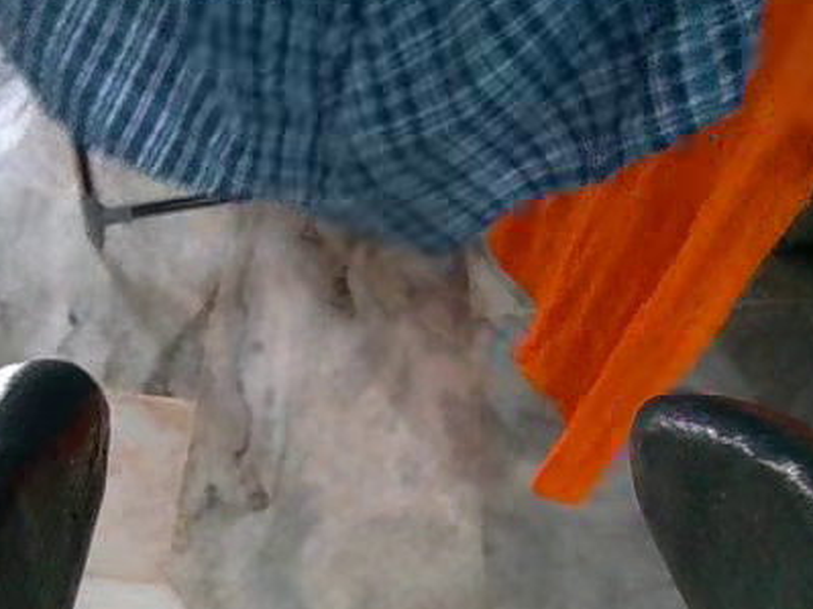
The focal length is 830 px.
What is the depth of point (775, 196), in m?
0.45
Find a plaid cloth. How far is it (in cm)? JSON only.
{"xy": [591, 21], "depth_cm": 36.1}
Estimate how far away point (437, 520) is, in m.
0.83
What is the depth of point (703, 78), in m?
0.37
